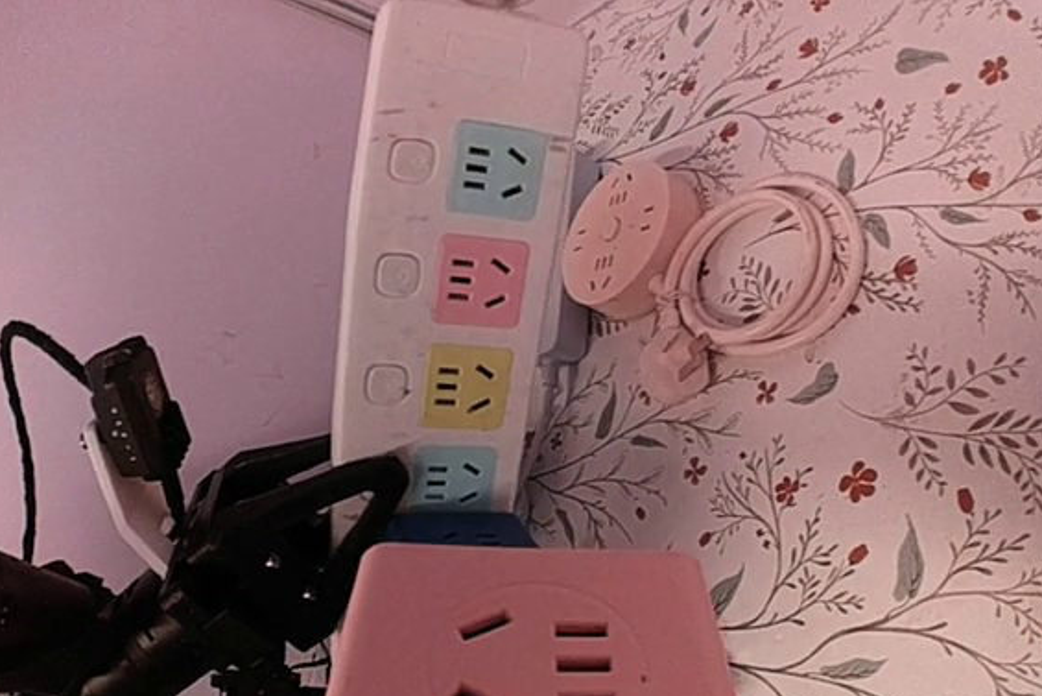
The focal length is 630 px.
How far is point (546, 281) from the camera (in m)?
0.23
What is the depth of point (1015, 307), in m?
0.18
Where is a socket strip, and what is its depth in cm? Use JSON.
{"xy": [473, 95], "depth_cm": 19.7}
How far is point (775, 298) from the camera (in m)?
0.29
